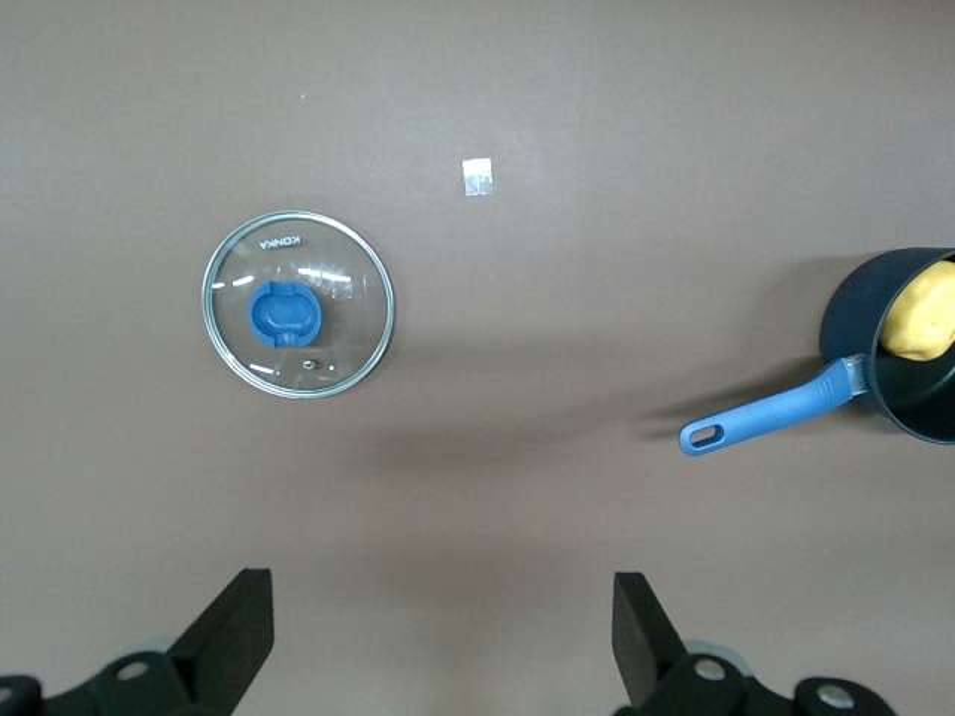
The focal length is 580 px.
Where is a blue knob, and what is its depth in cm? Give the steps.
Pixel: (297, 306)
Endpoints: (248, 314), (321, 314)
Size in the image = 321 − 248 = 73 px
Real size ≈ 6.0 cm
Depth = focal length × real size / size in the image = 580 × 6.0 / 73 = 47.7 cm
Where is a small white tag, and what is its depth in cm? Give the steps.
Pixel: (478, 178)
Endpoints: (476, 158), (479, 195)
Size in the image = √((479 − 476)² + (195 − 158)²) = 37 px
Real size ≈ 3.2 cm
Depth = focal length × real size / size in the image = 580 × 3.2 / 37 = 50.2 cm
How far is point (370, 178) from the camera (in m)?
0.50
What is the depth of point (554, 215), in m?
0.51
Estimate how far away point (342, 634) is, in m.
0.60
